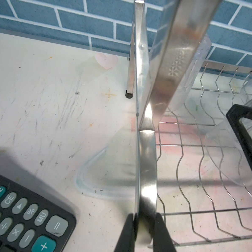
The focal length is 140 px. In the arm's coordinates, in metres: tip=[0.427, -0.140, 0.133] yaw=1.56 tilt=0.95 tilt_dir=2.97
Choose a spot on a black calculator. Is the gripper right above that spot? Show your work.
Black calculator: at (2, 209)
Spot straight below the gripper: (142, 219)
Offset right in the picture ~ -0.143 m
Offset up in the picture ~ 0.009 m
Picture right, in the arm's axes = (cos(yaw), sin(yaw)) = (cos(1.56), sin(1.56)) = (0.011, 1.000)
Picture up, in the arm's axes = (-sin(yaw), cos(yaw)) = (-1.000, 0.011)
Move = offset right * picture right + offset up * picture up = -0.143 * (0.011, 1.000) + 0.009 * (-1.000, 0.011) = (-0.011, -0.143) m
New position = tip + move = (0.427, -0.140) + (-0.011, -0.143) = (0.416, -0.283) m
Distance to move = sqrt((-0.011)**2 + (-0.143)**2) = 0.143 m
Lined up (within 0.02 m)? 0.143 >= 0.02, so no
